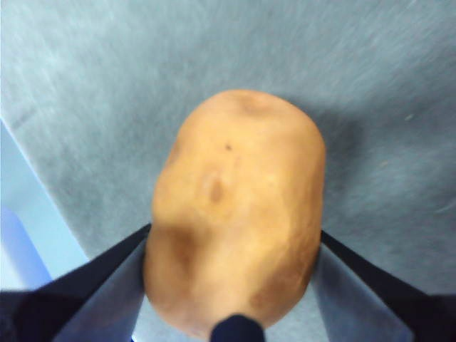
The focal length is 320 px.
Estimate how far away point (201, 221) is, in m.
0.087
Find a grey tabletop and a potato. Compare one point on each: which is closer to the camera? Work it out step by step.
Grey tabletop: at (370, 93), depth: about 14.5 cm
Potato: at (235, 206), depth: about 8.6 cm
Compare the depths: 8.6 < 14.5
Closer to the camera: potato
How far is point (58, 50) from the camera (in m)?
0.182
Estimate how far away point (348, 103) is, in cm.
14.7
